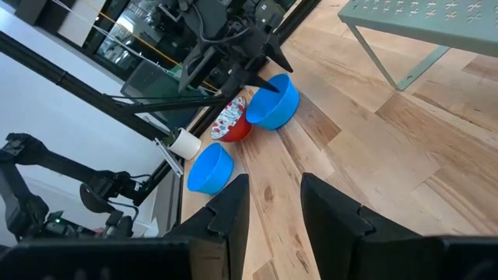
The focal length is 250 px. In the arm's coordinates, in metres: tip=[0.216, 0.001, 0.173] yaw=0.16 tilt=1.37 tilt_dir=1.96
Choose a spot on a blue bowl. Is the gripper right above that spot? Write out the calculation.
Blue bowl: at (216, 177)
Spot straight below the gripper: below the image
Error right in the image ~ -0.280 m
Error up in the image ~ 0.289 m
Image right, in the arm's axes = (cos(yaw), sin(yaw)) = (cos(0.16), sin(0.16)) = (0.987, 0.159)
Image up, in the arm's axes = (-sin(yaw), cos(yaw)) = (-0.159, 0.987)
Move = error right * image right + error up * image up = -0.280 * (0.987, 0.159) + 0.289 * (-0.159, 0.987) = (-0.322, 0.241) m
Goal = tip + move = (0.216, 0.001) + (-0.322, 0.241) = (-0.106, 0.242) m
Length of the move = sqrt((-0.322)**2 + 0.241**2) = 0.402 m
Lined up (within 0.02 m)? 0.402 >= 0.02, so no
